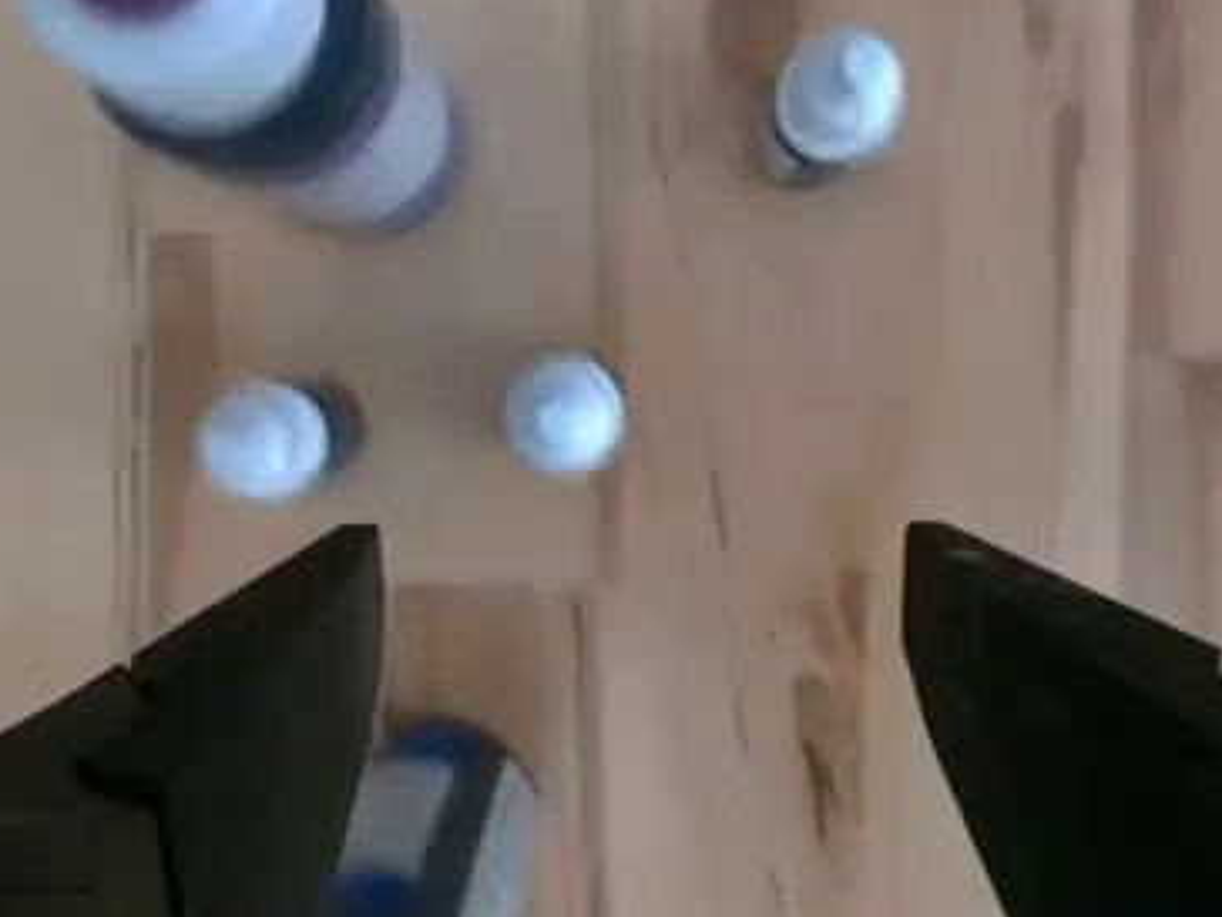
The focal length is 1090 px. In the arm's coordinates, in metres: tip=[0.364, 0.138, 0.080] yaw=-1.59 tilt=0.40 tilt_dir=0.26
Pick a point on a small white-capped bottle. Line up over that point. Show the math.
Small white-capped bottle: at (565, 411)
Spot straight below the gripper: (667, 493)
Offset right in the picture: about -0.014 m
Offset up in the picture: about 0.015 m
Picture right, in the arm's axes = (cos(yaw), sin(yaw)) = (cos(-1.59), sin(-1.59)) = (-0.019, -1.000)
Picture up, in the arm's axes = (-sin(yaw), cos(yaw)) = (1.000, -0.019)
Move = offset right * picture right + offset up * picture up = -0.014 * (-0.019, -1.000) + 0.015 * (1.000, -0.019) = (0.015, 0.014) m
Goal = tip + move = (0.364, 0.138) + (0.015, 0.014) = (0.379, 0.152) m
Length of the move = sqrt(0.015^2 + 0.014^2) = 0.021 m
Lined up before the move (within 0.02 m)? 0.021 >= 0.02, so no
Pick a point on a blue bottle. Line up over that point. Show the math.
Blue bottle: at (451, 844)
Spot straight below the gripper: (667, 493)
Offset right in the picture: about -0.029 m
Offset up in the picture: about -0.046 m
Picture right, in the arm's axes = (cos(yaw), sin(yaw)) = (cos(-1.59), sin(-1.59)) = (-0.019, -1.000)
Picture up, in the arm's axes = (-sin(yaw), cos(yaw)) = (1.000, -0.019)
Move = offset right * picture right + offset up * picture up = -0.029 * (-0.019, -1.000) + (-0.046) * (1.000, -0.019) = (-0.045, 0.030) m
Goal = tip + move = (0.364, 0.138) + (-0.045, 0.030) = (0.319, 0.168) m
Length of the move = sqrt((-0.045)^2 + 0.030^2) = 0.054 m
Lined up before the move (within 0.02 m)? 0.054 >= 0.02, so no
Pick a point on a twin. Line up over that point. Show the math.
Twin: at (270, 438)
Spot straight below the gripper: (667, 493)
Offset right in the picture: about -0.057 m
Offset up in the picture: about 0.011 m
Picture right, in the arm's axes = (cos(yaw), sin(yaw)) = (cos(-1.59), sin(-1.59)) = (-0.019, -1.000)
Picture up, in the arm's axes = (-sin(yaw), cos(yaw)) = (1.000, -0.019)
Move = offset right * picture right + offset up * picture up = -0.057 * (-0.019, -1.000) + 0.011 * (1.000, -0.019) = (0.012, 0.057) m
Goal = tip + move = (0.364, 0.138) + (0.012, 0.057) = (0.376, 0.195) m
Length of the move = sqrt(0.012^2 + 0.057^2) = 0.058 m
Lined up before the move (within 0.02 m)? 0.058 >= 0.02, so no
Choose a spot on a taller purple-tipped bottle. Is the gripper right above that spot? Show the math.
Taller purple-tipped bottle: at (216, 1)
Spot straight below the gripper: (667, 493)
Offset right in the picture: about -0.040 m
Offset up in the picture: about 0.053 m
Picture right, in the arm's axes = (cos(yaw), sin(yaw)) = (cos(-1.59), sin(-1.59)) = (-0.019, -1.000)
Picture up, in the arm's axes = (-sin(yaw), cos(yaw)) = (1.000, -0.019)
Move = offset right * picture right + offset up * picture up = -0.040 * (-0.019, -1.000) + 0.053 * (1.000, -0.019) = (0.054, 0.039) m
Goal = tip + move = (0.364, 0.138) + (0.054, 0.039) = (0.418, 0.177) m
Length of the move = sqrt(0.054^2 + 0.039^2) = 0.067 m
Lined up (within 0.02 m)? 0.067 >= 0.02, so no
